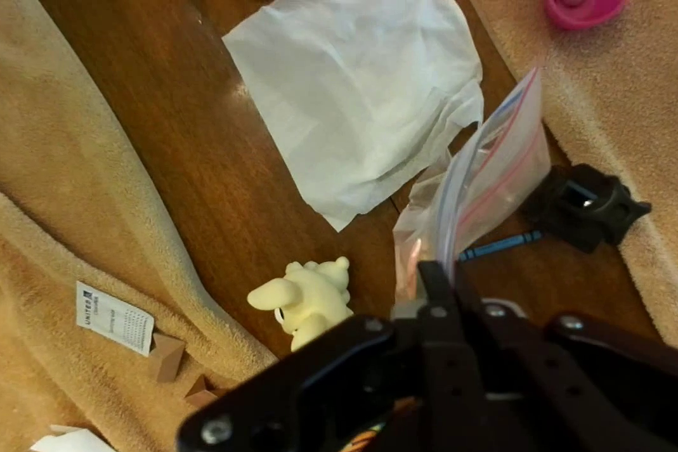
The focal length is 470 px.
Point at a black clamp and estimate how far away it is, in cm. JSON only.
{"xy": [580, 206], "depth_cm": 32.7}
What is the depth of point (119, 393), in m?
0.459
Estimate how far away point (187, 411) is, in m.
0.454
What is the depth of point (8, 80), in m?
0.438
